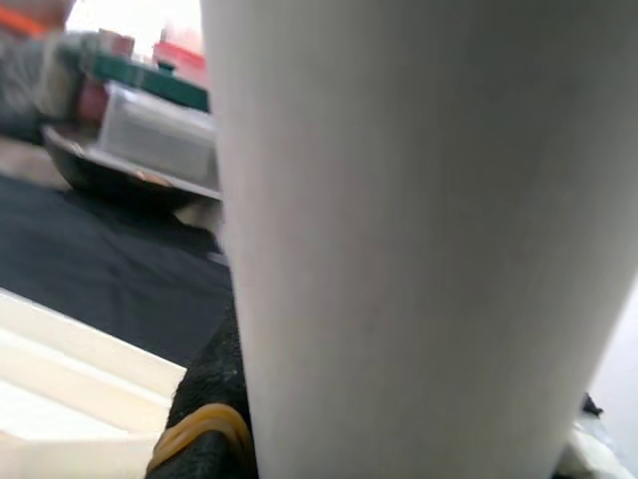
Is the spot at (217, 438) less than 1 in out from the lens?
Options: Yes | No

No

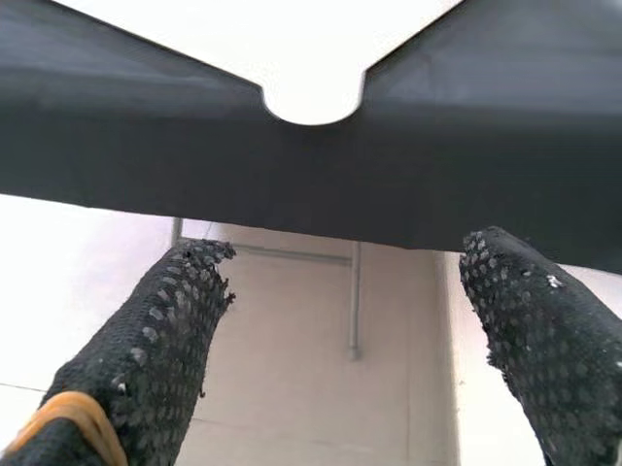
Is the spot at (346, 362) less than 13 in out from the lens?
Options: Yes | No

No

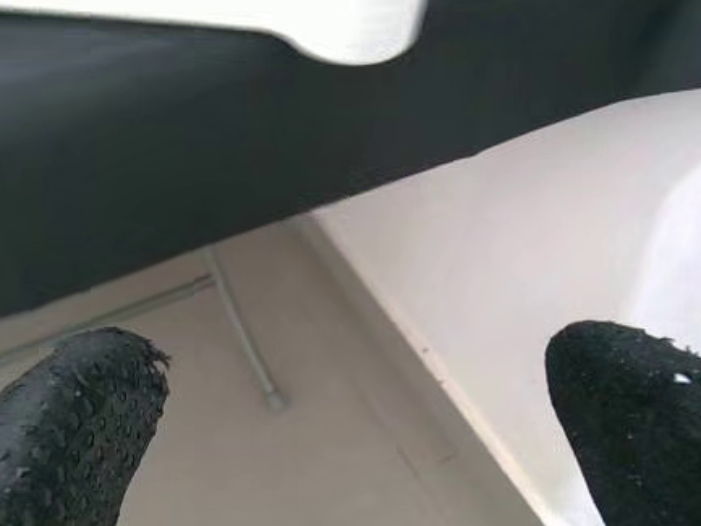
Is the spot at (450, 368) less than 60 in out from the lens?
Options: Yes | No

Yes

